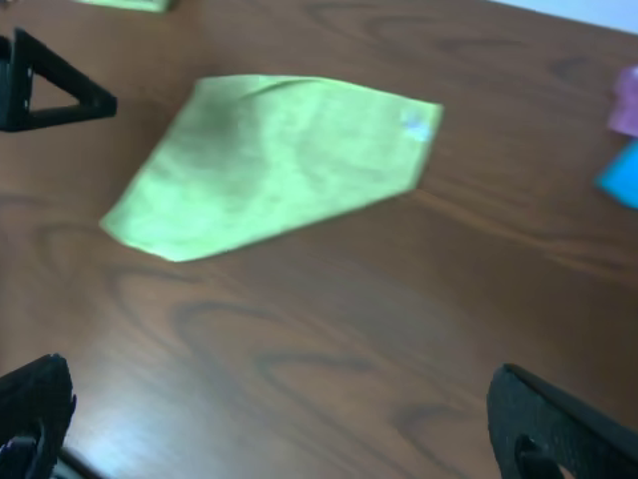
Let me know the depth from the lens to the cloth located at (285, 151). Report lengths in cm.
52.0 cm or so.
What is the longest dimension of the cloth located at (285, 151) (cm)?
Around 37.7 cm, longest side.
